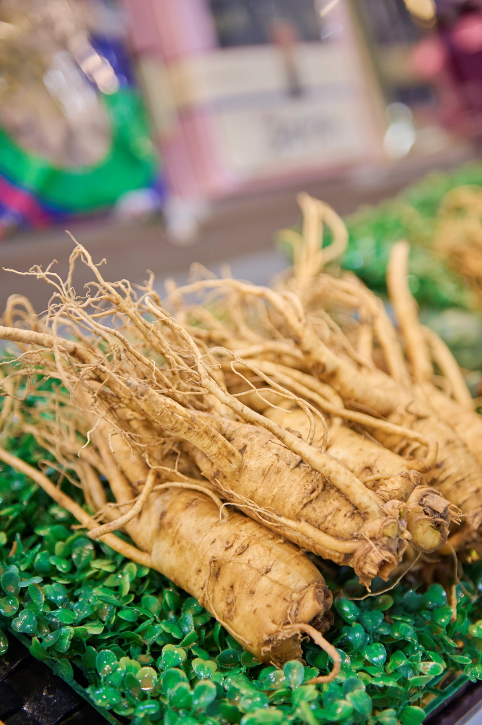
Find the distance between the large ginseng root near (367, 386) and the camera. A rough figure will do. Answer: 34 cm
